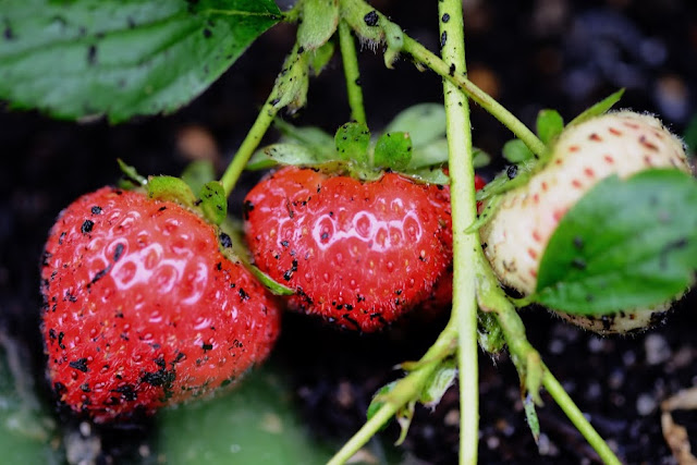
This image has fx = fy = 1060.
<question>Would you say the unripe white strawberry seen at [567, 187] is wider than 4 cm? True or false?</question>
<answer>false</answer>
<question>Any idea how wide the strawberry seen at [146, 307] is (cm)?</question>
<answer>3.0 cm</answer>
<question>The green leaf seen at [623, 245] width (cm)?</question>
<answer>1.5 cm</answer>
